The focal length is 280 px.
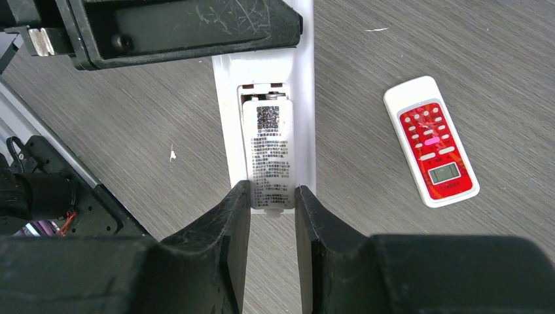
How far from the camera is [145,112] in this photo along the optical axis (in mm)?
383

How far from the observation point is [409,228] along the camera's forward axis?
304 millimetres

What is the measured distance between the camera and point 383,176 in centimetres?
31.3

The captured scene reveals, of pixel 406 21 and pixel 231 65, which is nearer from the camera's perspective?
pixel 231 65

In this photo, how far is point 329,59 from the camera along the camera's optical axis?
0.333m

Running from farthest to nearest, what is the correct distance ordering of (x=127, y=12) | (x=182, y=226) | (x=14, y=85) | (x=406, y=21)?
(x=14, y=85)
(x=182, y=226)
(x=406, y=21)
(x=127, y=12)

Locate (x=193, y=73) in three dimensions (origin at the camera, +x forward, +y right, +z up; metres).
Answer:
(0.371, -0.113, 0.111)

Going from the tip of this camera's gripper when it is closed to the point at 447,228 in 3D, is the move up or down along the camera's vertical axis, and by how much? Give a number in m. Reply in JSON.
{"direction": "down", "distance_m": 0.058}

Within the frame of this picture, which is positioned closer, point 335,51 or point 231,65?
point 231,65

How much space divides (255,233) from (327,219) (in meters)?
0.259

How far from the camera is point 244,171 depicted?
0.147 m

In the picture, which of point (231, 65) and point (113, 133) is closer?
point (231, 65)

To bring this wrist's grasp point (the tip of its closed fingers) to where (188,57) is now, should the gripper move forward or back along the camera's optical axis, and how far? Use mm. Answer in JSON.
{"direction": "back", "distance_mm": 33}

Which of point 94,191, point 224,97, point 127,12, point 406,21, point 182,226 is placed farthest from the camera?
point 94,191

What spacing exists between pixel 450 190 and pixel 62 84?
0.533 metres

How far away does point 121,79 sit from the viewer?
395 millimetres

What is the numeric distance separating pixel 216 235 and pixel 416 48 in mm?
324

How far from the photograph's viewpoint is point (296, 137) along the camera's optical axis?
0.144 meters

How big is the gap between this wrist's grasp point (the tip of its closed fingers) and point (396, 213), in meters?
0.210

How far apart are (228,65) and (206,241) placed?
87 mm

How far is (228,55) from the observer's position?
13.0 centimetres

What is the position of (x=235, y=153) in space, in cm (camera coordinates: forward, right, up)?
(14.5, -2.2, 0.2)

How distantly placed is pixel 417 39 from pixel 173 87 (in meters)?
0.305

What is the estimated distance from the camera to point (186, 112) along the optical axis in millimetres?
370

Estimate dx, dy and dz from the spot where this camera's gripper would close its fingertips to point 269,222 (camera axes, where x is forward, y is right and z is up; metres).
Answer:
(0.188, -0.009, -0.059)

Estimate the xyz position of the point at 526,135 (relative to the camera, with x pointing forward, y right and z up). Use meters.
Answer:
(0.286, 0.252, 0.023)

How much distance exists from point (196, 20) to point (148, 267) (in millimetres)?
105
